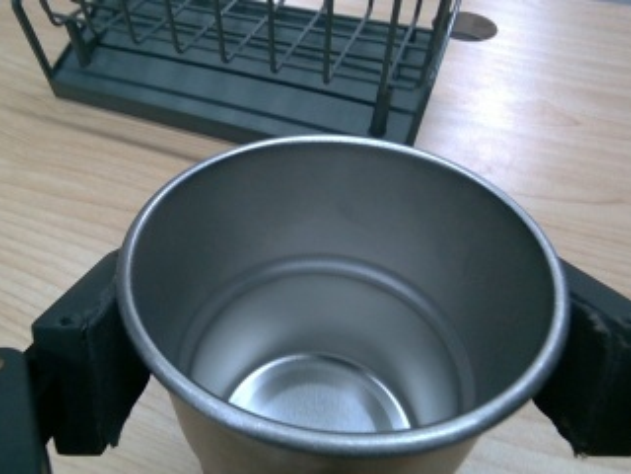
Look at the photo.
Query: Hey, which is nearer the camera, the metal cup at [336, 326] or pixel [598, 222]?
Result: metal cup at [336, 326]
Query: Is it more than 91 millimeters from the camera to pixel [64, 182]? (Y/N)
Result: Y
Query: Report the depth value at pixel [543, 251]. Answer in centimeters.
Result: 7.5
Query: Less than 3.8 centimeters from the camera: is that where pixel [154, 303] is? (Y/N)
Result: N
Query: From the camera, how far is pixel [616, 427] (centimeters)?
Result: 6.8
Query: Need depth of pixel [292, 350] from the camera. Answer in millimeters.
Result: 130
